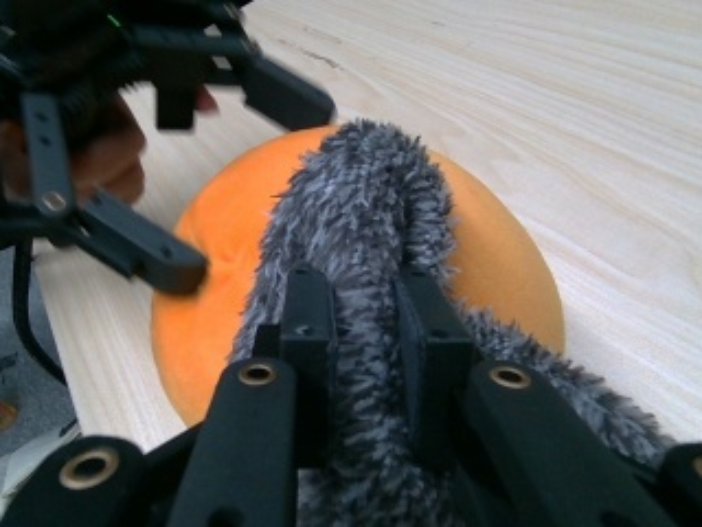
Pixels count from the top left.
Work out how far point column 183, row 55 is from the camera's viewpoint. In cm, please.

17.6

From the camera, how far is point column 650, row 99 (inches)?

10.5

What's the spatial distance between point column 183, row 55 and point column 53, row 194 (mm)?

75

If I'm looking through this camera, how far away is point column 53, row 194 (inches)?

5.3

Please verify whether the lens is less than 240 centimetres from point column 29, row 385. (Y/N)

Y.

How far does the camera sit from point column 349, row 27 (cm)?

40.1

